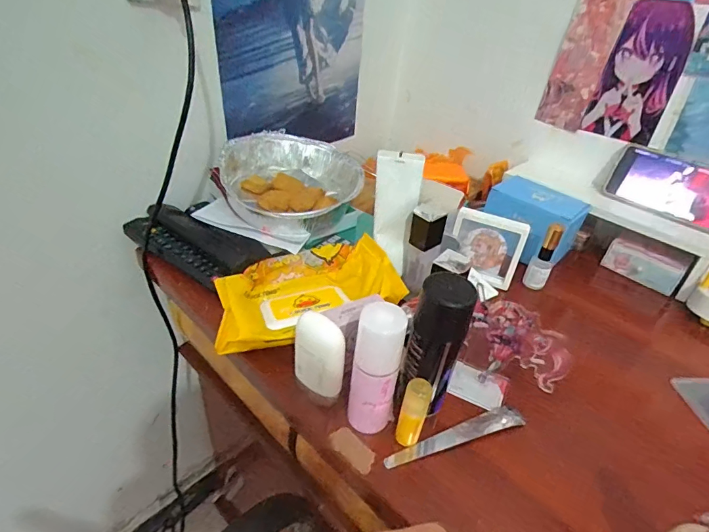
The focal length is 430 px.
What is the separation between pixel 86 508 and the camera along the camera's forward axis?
817mm

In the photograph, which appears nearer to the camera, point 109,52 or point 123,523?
point 109,52

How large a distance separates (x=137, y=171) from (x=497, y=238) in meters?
0.478

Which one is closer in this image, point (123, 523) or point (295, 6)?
point (295, 6)

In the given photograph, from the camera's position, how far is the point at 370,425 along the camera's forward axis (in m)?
0.370

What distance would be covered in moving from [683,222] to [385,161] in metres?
0.445

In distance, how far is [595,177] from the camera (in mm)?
672

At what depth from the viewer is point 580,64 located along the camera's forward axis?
2.093ft

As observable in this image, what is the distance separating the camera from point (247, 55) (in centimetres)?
59.3

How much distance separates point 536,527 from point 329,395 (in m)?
0.195

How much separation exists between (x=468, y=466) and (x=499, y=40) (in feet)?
2.497

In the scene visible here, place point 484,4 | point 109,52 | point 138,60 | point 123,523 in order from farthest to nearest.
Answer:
point 123,523 → point 484,4 → point 138,60 → point 109,52

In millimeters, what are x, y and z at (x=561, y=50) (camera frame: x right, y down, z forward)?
(310, -321, 646)

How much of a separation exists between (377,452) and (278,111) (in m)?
0.528

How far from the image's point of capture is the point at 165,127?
61.1cm

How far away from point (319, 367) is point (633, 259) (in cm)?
49.4

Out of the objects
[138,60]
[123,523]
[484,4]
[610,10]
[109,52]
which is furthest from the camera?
[123,523]

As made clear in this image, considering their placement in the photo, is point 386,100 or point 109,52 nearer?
point 109,52

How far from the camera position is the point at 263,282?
49.9cm

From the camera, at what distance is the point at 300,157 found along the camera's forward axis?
0.647 metres

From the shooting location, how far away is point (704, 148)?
0.578m

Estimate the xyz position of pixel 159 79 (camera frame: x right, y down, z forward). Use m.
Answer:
(-0.258, -0.246, 0.570)

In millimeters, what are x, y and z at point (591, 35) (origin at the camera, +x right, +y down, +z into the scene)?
(338, -328, 616)
